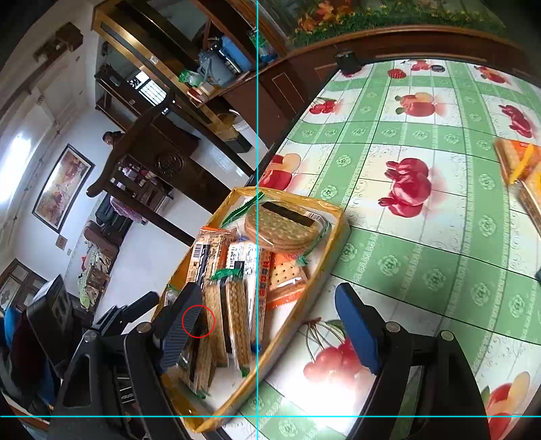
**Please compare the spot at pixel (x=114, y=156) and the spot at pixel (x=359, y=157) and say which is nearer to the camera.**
The spot at pixel (x=359, y=157).

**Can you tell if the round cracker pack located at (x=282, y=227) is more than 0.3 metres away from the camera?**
No.

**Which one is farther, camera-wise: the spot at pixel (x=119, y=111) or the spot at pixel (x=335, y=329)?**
The spot at pixel (x=119, y=111).

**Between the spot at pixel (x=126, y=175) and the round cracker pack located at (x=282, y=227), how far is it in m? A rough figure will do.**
2.9 metres.

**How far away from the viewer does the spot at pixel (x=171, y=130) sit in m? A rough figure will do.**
3.0 metres.

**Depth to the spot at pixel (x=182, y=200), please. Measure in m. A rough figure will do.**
2.5 metres.

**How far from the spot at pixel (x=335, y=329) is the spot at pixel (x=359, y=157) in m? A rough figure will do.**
0.2 metres.

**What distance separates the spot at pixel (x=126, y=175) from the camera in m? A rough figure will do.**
2.3 metres.

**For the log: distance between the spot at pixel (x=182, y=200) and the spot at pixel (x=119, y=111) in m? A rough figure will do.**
3.1 metres.

